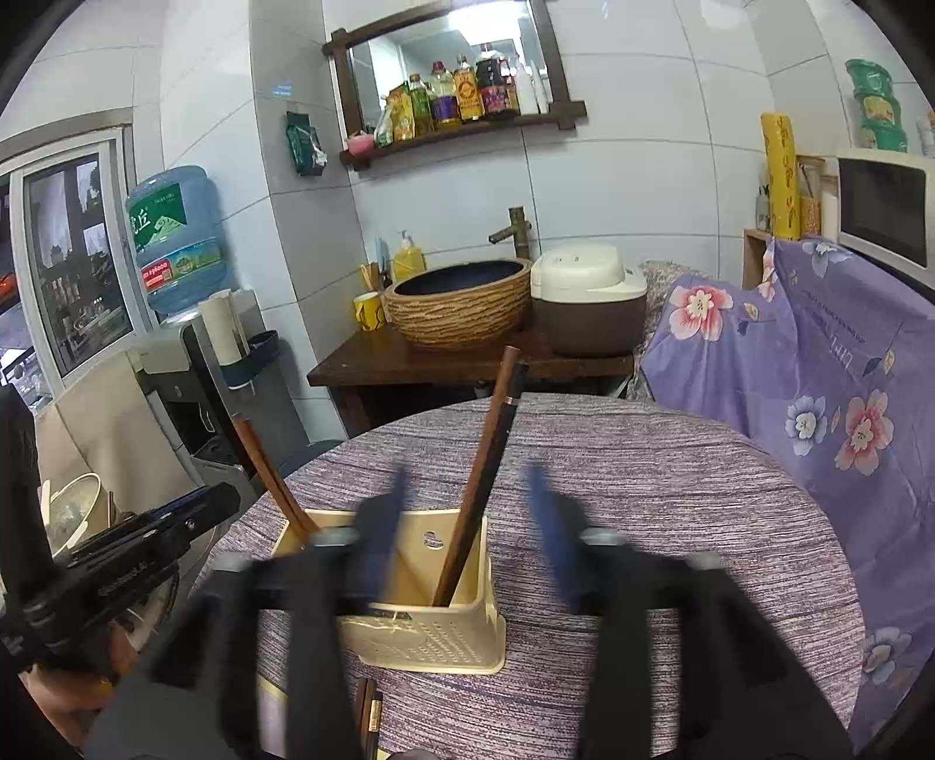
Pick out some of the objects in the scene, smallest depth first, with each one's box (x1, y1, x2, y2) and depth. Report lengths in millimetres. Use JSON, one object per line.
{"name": "beige plastic basket", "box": [273, 510, 506, 675], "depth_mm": 175}
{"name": "brown wooden chopstick", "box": [433, 346, 528, 606], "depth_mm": 192}
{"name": "brown wooden chopstick", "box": [232, 414, 319, 545], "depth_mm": 221}
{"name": "brown and white container", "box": [531, 244, 647, 357], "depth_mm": 602}
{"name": "woven vessel sink", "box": [386, 260, 531, 350], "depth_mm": 739}
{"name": "bronze faucet", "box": [489, 206, 531, 260], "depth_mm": 943}
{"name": "yellow mug", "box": [354, 291, 386, 331], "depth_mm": 1078}
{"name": "yellow soap bottle", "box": [391, 230, 426, 283], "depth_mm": 1083}

